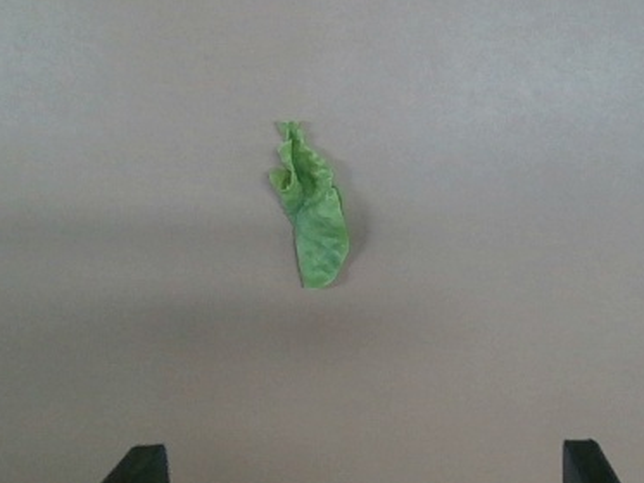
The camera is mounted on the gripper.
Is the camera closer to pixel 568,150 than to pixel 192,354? yes
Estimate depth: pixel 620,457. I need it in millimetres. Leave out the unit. 604
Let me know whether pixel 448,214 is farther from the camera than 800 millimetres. no
